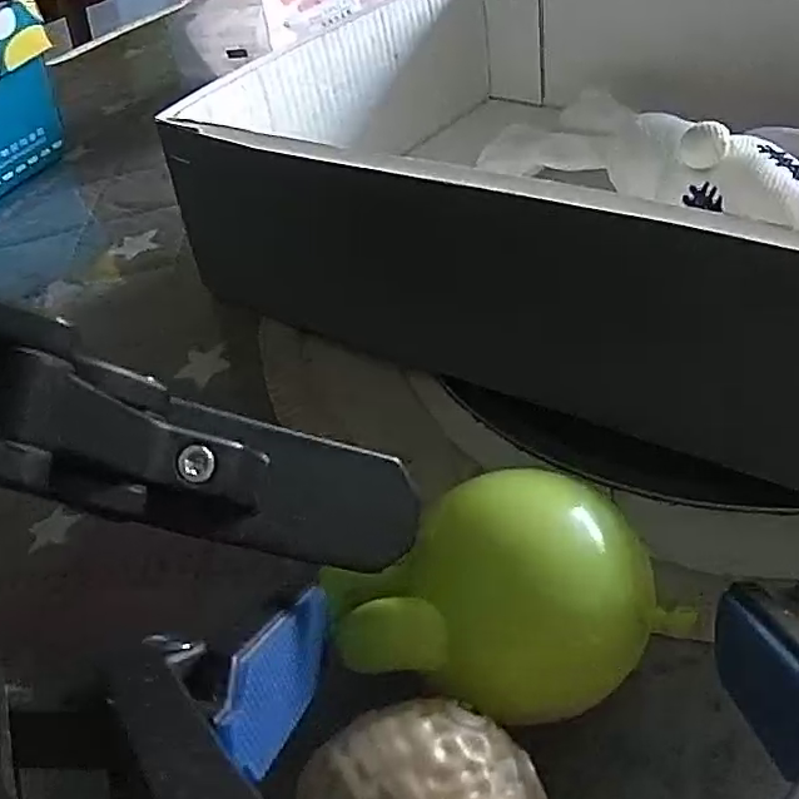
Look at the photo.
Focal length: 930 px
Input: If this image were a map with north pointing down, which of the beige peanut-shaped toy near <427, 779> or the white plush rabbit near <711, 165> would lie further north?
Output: the beige peanut-shaped toy
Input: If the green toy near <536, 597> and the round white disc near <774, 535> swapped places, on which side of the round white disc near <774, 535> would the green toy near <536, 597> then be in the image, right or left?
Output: right
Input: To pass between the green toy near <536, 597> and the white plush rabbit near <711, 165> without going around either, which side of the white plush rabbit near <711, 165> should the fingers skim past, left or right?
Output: left
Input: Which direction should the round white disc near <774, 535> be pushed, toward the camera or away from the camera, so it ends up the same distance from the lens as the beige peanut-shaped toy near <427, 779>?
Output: toward the camera
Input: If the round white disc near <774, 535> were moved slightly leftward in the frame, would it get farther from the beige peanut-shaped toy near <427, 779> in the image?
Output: no
